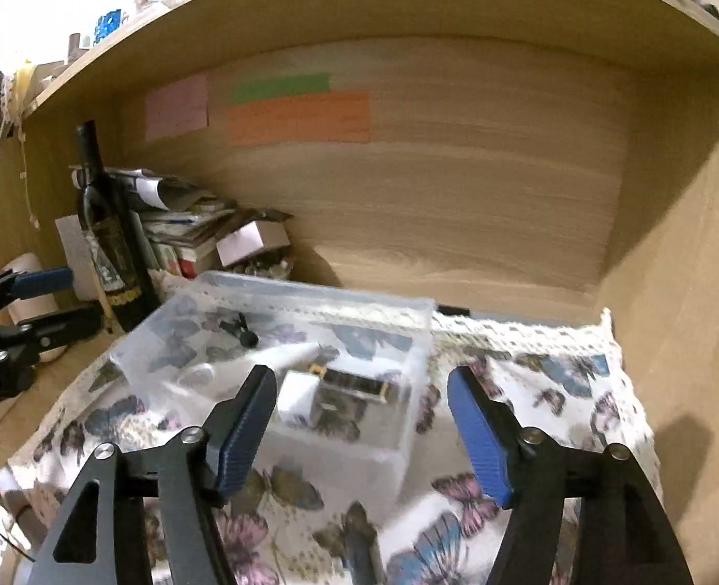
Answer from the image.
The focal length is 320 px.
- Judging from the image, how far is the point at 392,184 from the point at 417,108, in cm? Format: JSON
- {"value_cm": 9.6}
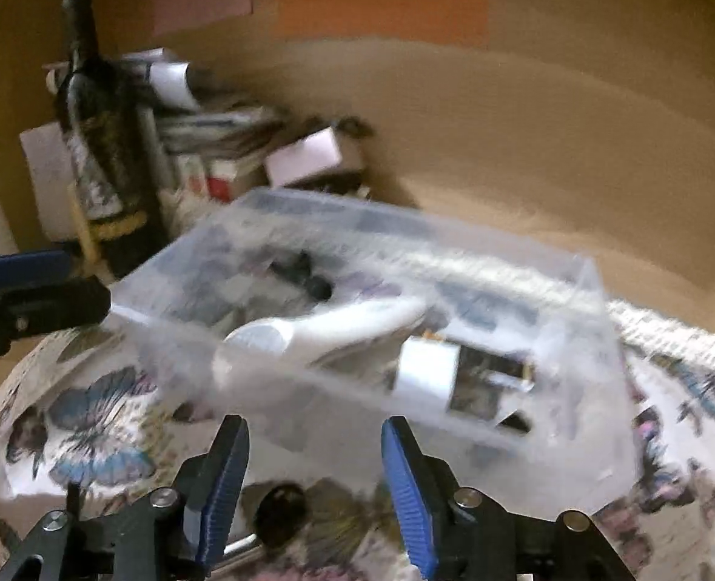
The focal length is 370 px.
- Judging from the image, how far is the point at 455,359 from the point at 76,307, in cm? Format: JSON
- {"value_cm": 17.5}
